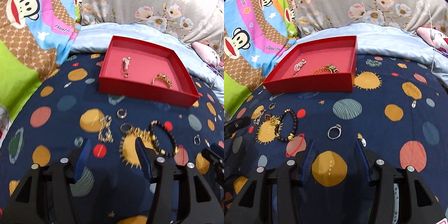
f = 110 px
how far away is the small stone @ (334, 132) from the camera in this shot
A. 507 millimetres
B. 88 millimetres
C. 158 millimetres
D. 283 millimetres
C
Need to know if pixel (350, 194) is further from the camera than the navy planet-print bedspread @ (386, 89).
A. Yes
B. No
B
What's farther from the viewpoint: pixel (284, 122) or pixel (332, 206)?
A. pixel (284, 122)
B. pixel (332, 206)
A
